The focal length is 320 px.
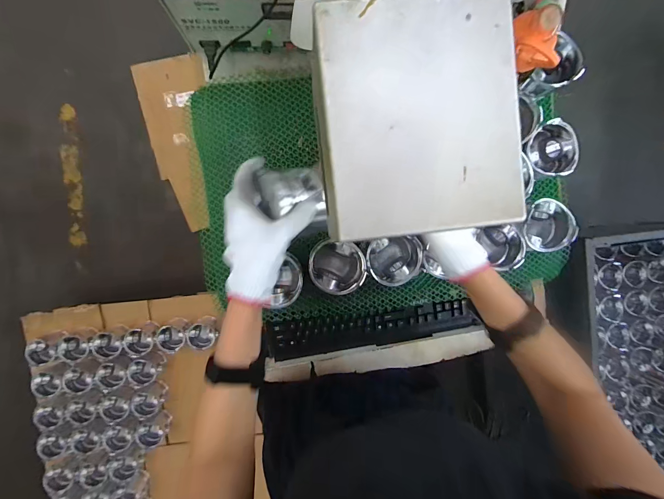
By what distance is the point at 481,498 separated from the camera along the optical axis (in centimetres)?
25.8

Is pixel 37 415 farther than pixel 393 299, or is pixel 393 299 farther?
pixel 37 415

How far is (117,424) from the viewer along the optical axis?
107.5cm

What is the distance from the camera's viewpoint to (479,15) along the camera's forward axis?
15.2cm

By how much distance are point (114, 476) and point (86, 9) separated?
2.189 meters

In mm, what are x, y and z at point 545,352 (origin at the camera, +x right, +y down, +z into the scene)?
(247, 118, 368)

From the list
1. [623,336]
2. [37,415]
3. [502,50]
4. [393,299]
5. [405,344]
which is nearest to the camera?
[502,50]

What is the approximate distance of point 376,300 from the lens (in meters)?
0.615

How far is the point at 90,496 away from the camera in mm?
1071

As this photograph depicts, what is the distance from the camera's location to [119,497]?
3.470ft

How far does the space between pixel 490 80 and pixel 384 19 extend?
0.189 ft

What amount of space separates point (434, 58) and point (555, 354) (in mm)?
361

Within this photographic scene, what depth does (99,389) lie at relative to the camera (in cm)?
106.3

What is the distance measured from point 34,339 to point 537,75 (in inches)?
60.43

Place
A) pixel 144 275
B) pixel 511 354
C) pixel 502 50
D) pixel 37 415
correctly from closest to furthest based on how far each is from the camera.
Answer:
pixel 502 50, pixel 511 354, pixel 37 415, pixel 144 275

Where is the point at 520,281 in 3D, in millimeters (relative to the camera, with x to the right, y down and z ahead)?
(379, 63, 640)

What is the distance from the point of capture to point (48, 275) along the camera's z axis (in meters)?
1.314

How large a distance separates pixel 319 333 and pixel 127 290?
4.326 feet

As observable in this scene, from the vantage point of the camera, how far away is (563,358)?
14.00 inches

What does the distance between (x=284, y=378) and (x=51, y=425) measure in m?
0.939

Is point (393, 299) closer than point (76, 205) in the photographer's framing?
Yes

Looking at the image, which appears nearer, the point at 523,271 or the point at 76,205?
the point at 523,271

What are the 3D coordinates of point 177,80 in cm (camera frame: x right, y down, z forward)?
(-63.3, -69.0, 130.4)
